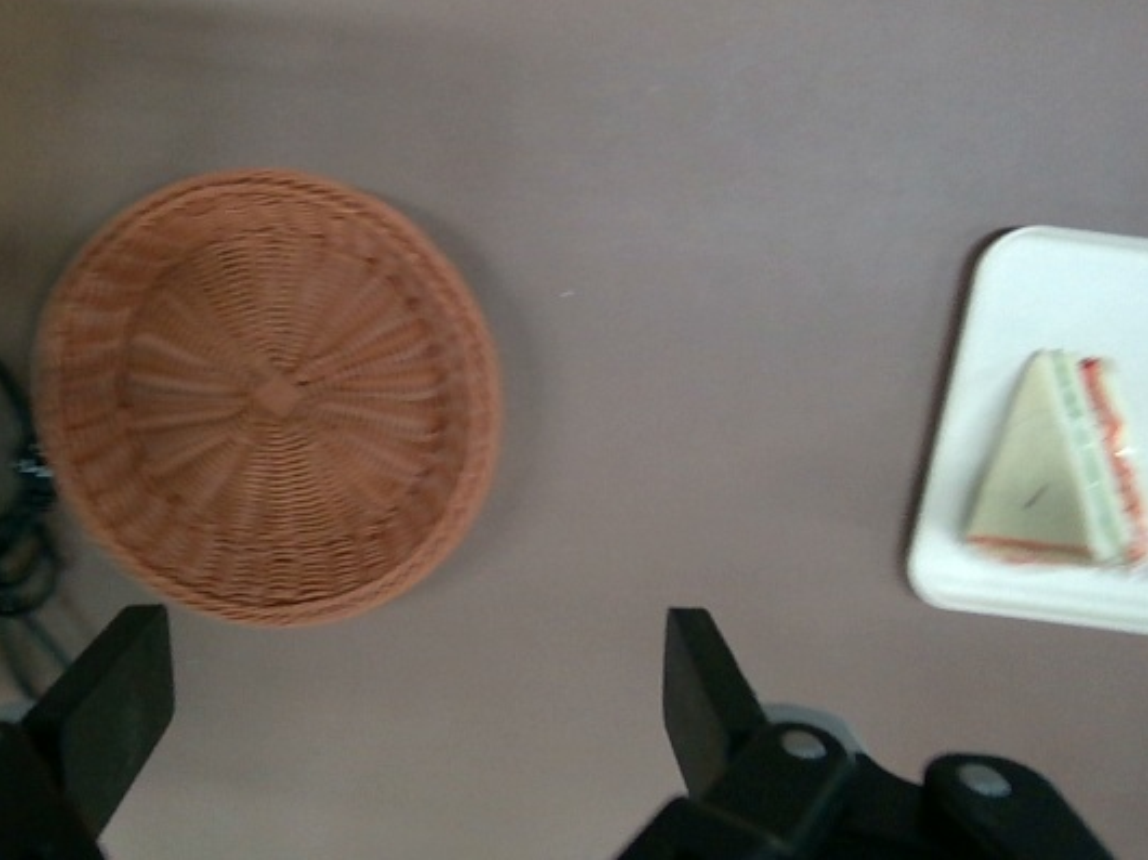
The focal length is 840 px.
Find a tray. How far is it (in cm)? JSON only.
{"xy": [1068, 297], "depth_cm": 55.1}
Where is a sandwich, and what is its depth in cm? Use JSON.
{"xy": [1055, 492], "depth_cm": 51.7}
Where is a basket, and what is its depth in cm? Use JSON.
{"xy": [265, 397], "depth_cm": 56.3}
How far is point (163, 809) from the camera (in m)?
0.639
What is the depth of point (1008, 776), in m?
0.095
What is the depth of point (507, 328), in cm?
56.5
